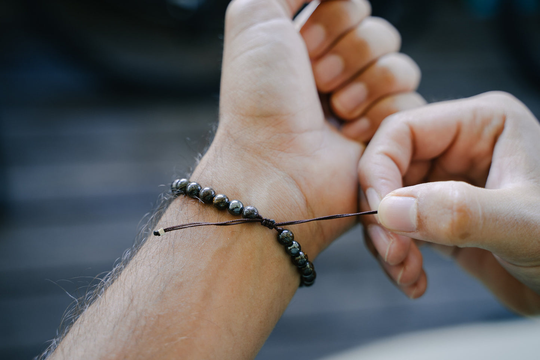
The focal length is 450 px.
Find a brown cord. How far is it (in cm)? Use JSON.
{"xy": [262, 221], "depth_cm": 20.6}
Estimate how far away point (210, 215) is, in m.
0.207
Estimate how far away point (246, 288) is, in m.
0.201
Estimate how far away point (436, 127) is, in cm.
23.3
